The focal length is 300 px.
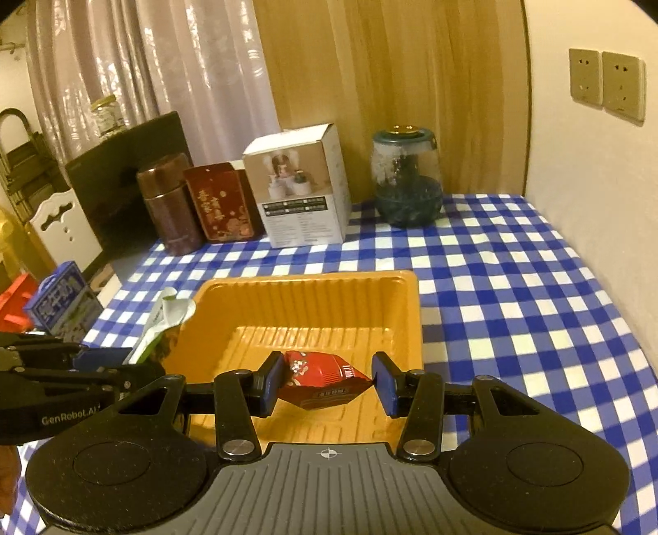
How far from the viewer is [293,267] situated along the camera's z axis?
1.613 ft

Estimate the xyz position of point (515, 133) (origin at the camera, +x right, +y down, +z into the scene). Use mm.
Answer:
(382, -308, 487)

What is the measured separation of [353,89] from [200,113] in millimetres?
1151

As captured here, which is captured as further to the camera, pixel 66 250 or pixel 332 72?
pixel 66 250

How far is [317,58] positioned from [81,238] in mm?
1362

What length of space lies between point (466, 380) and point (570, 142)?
43.4cm

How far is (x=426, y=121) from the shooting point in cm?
50.5

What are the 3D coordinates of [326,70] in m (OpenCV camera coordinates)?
(-0.003, -0.385, 0.459)

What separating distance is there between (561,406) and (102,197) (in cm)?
111.5

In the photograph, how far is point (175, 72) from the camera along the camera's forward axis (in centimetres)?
112.1

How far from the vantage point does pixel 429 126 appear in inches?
20.10

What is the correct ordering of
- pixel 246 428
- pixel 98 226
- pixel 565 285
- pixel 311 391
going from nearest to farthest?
pixel 246 428 → pixel 311 391 → pixel 565 285 → pixel 98 226

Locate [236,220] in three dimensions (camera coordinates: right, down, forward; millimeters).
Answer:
(-173, -121, 556)

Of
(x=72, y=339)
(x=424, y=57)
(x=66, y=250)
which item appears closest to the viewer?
(x=424, y=57)

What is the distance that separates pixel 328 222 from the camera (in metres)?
0.50

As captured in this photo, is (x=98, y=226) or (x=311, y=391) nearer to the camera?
(x=311, y=391)

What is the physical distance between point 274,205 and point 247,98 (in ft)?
3.64

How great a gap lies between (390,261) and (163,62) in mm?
1529

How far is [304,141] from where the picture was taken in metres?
0.42

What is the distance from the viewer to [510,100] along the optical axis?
446 mm

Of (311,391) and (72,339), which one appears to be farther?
(72,339)

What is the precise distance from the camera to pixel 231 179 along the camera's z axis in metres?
0.50

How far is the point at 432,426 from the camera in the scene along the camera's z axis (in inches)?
2.53
